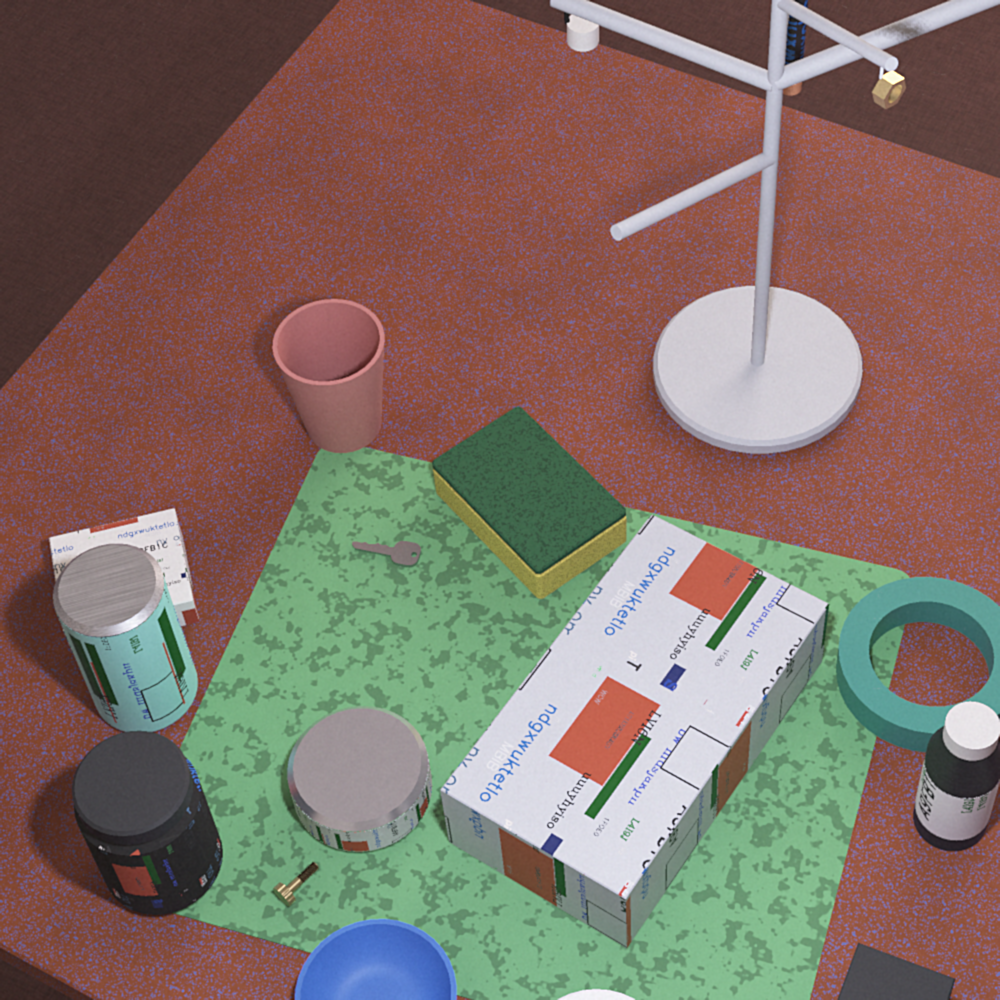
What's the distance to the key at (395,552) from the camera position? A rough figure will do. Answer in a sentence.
The key at (395,552) sits about 1.4 metres away.

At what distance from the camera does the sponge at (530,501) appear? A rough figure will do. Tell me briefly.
Maybe 1.4 metres.

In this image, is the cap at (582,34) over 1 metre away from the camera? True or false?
true

